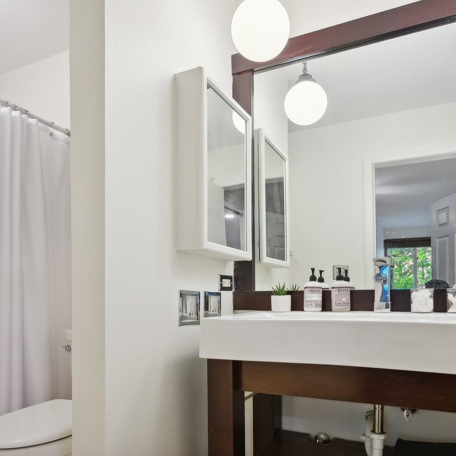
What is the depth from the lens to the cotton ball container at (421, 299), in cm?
129.0
